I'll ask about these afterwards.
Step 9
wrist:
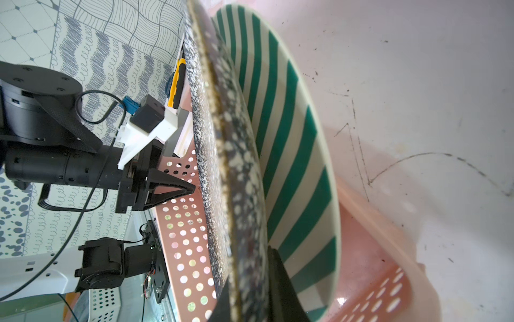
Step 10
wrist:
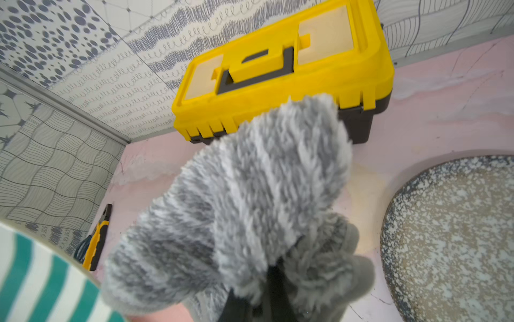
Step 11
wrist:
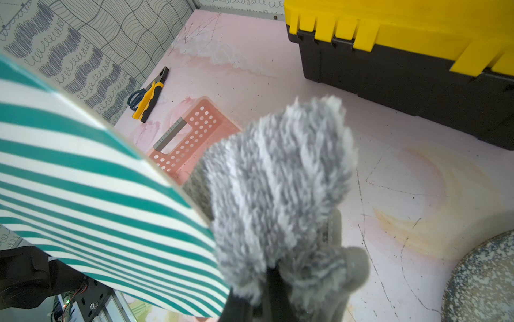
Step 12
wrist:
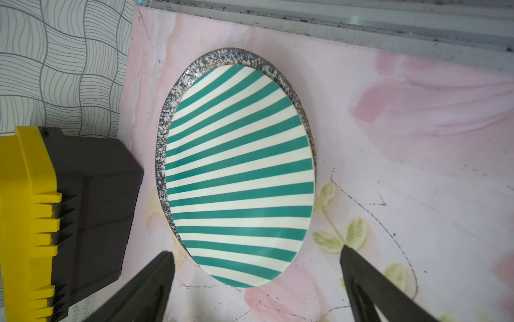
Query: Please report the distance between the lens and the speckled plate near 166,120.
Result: 30 cm.
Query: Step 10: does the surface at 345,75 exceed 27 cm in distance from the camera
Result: No.
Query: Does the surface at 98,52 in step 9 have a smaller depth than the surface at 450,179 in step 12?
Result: No.
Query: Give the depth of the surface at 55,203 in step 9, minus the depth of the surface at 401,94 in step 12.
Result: 40 cm.
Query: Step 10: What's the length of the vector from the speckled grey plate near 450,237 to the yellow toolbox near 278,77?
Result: 30 cm.
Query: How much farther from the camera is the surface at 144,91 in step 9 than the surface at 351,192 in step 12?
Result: 41 cm.
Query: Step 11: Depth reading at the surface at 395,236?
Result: 26 cm.
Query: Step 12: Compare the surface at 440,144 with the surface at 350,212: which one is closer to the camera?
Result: The surface at 440,144.
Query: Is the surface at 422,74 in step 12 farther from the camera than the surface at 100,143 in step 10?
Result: No.
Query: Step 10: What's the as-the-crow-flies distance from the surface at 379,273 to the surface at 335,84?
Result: 25 cm.
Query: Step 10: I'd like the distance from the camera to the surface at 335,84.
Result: 22 cm.
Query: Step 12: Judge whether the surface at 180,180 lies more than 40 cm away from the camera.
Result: No.
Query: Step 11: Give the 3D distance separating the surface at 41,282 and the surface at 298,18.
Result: 63 cm.
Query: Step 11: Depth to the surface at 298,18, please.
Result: 26 cm.
